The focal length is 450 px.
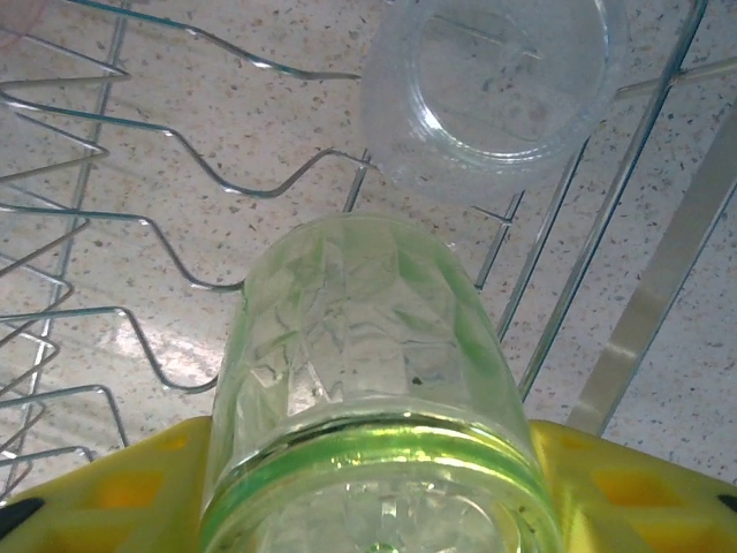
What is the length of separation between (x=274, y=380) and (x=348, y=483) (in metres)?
0.020

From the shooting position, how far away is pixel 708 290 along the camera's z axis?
0.684ft

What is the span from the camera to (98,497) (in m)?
0.066

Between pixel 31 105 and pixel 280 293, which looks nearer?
pixel 280 293

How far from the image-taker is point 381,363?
0.237 ft

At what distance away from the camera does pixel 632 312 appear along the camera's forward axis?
0.695ft

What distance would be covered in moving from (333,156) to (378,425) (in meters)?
0.162

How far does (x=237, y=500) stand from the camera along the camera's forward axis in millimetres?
62

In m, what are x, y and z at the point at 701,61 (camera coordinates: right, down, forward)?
(0.142, -0.094, 0.191)

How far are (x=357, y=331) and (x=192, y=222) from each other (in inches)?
6.49

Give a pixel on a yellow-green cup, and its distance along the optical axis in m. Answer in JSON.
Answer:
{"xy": [369, 347], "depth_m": 0.075}

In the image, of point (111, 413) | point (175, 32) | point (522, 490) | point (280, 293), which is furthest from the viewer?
point (111, 413)

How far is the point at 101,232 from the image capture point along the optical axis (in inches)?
8.59

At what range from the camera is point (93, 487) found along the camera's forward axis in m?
0.067

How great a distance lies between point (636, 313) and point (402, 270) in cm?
17.0

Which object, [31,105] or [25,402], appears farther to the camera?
[25,402]

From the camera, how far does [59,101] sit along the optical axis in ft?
0.682

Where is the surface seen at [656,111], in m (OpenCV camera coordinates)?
(0.126, -0.074, 0.195)
